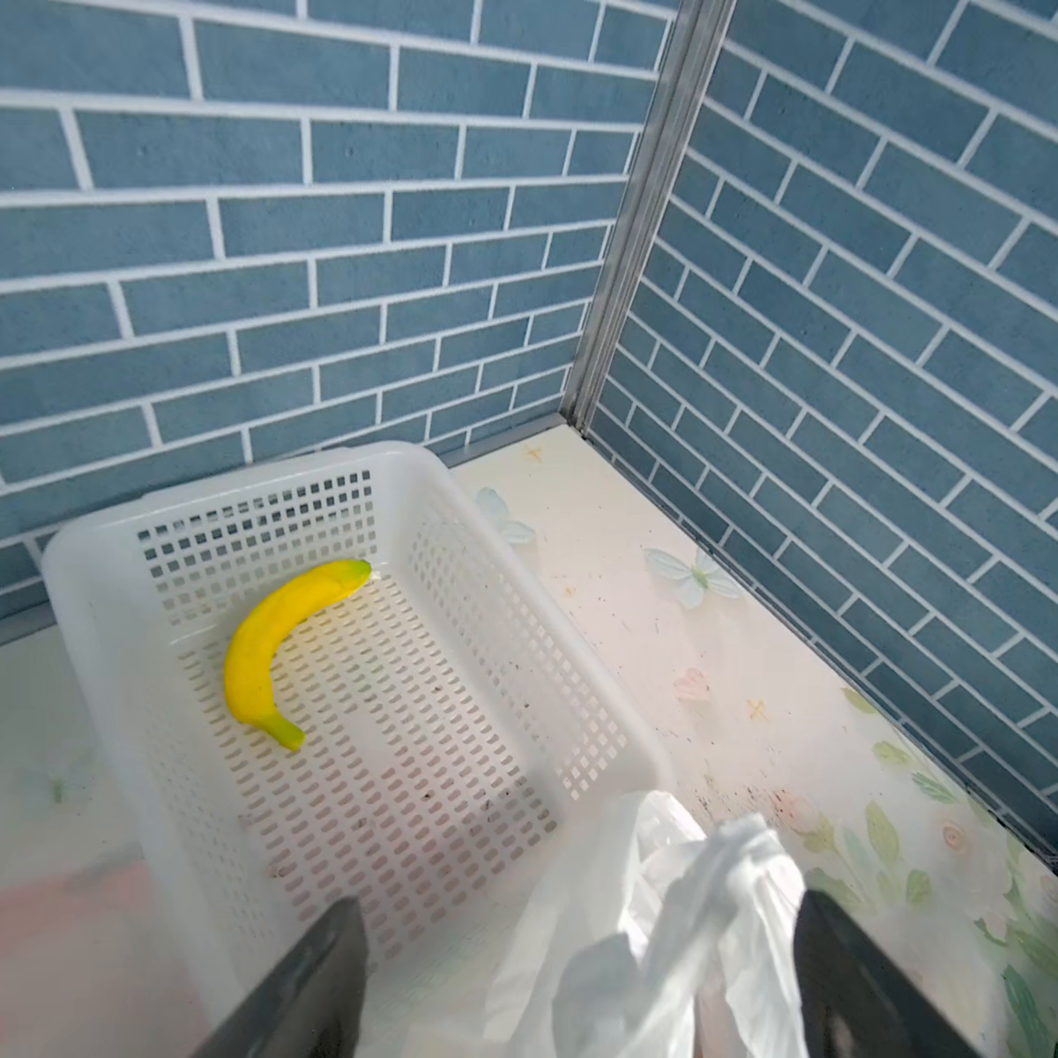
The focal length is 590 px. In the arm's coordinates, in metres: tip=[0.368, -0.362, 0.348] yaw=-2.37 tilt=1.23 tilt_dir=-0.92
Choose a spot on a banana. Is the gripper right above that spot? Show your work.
Banana: at (330, 582)
Spot straight below the gripper: below the picture
Gap right in the picture: about -0.107 m
Gap up in the picture: about 0.298 m
Picture right, in the arm's axes = (cos(yaw), sin(yaw)) = (cos(-2.37), sin(-2.37)) = (-0.717, -0.697)
Picture up, in the arm's axes = (-sin(yaw), cos(yaw)) = (0.697, -0.717)
Move = gap right * picture right + gap up * picture up = -0.107 * (-0.717, -0.697) + 0.298 * (0.697, -0.717) = (0.284, -0.139) m
Target = tip + move = (0.368, -0.362) + (0.284, -0.139) = (0.652, -0.501) m
Distance to move = sqrt(0.284^2 + (-0.139)^2) = 0.316 m
Lined up (within 0.02 m)? 0.316 >= 0.02, so no
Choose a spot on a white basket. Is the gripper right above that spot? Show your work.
White basket: at (471, 725)
Spot straight below the gripper: below the picture
Gap right in the picture: about 0.022 m
Gap up in the picture: about 0.216 m
Picture right, in the arm's axes = (cos(yaw), sin(yaw)) = (cos(-2.37), sin(-2.37)) = (-0.717, -0.697)
Picture up, in the arm's axes = (-sin(yaw), cos(yaw)) = (0.697, -0.717)
Move = gap right * picture right + gap up * picture up = 0.022 * (-0.717, -0.697) + 0.216 * (0.697, -0.717) = (0.135, -0.170) m
Target = tip + move = (0.368, -0.362) + (0.135, -0.170) = (0.503, -0.532) m
Distance to move = sqrt(0.135^2 + (-0.170)^2) = 0.217 m
Lined up (within 0.02 m)? 0.217 >= 0.02, so no
